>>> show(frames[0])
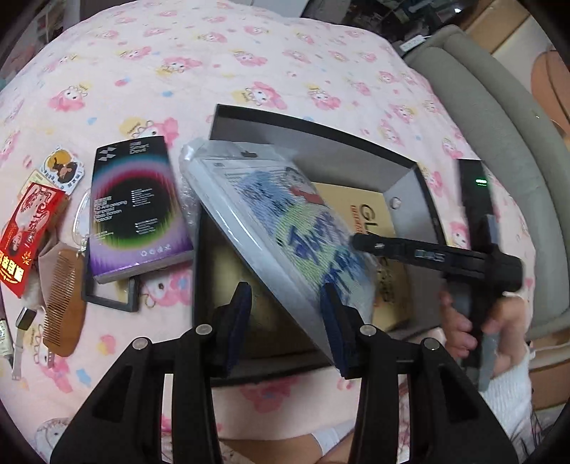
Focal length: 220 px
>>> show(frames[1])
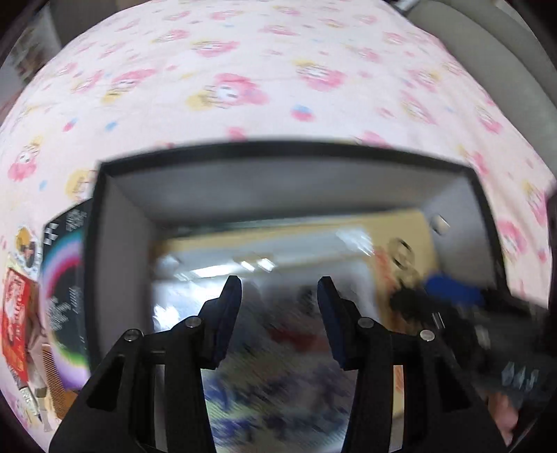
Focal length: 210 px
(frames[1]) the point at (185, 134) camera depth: 22 cm
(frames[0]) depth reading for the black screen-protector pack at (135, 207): 18 cm
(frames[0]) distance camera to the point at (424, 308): 26 cm
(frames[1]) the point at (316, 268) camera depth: 16 cm
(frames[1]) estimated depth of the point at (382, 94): 29 cm
